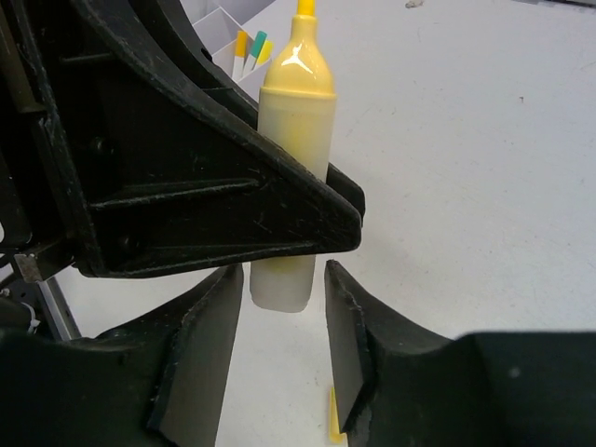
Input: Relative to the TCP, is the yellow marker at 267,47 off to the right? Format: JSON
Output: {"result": false}
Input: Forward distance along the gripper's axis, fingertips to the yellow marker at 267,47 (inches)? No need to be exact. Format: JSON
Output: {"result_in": 15}
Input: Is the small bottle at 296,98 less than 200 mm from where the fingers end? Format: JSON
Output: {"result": true}
